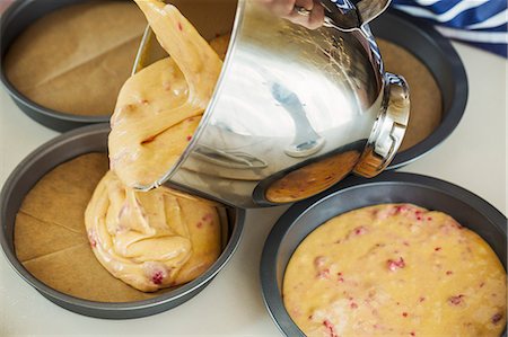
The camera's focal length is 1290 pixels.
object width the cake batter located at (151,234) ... 12 cm
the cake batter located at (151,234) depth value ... 115 cm
